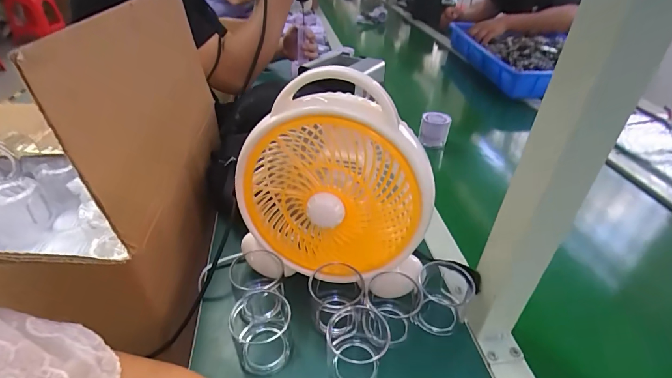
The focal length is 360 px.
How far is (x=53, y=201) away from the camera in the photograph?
503 millimetres

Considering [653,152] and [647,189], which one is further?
[653,152]

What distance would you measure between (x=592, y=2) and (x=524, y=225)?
0.17 metres

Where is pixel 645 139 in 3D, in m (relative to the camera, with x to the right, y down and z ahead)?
(0.651, -0.103, 0.765)

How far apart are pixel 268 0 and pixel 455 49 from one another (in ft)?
2.23

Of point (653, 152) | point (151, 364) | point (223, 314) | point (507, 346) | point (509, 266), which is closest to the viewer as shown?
point (151, 364)

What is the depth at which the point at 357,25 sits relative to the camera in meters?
2.01

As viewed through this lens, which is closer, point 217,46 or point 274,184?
point 274,184

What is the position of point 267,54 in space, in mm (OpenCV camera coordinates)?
(-230, -454, 1227)

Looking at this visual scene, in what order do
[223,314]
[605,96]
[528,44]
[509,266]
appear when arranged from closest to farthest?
[605,96], [509,266], [223,314], [528,44]

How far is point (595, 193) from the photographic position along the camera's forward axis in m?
0.70

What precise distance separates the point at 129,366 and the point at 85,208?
221mm

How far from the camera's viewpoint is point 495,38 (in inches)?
47.84

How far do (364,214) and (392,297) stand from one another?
0.412 ft

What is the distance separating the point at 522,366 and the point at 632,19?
32.5cm

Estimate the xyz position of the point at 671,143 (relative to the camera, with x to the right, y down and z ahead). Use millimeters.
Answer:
(694, -94, 754)

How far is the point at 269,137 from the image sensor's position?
0.36m

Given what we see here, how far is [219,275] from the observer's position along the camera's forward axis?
1.529 ft

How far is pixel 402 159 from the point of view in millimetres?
343

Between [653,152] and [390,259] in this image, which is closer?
[390,259]

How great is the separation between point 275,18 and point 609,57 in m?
1.01

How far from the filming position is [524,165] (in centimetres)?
29.7

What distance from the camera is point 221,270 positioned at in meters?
0.47
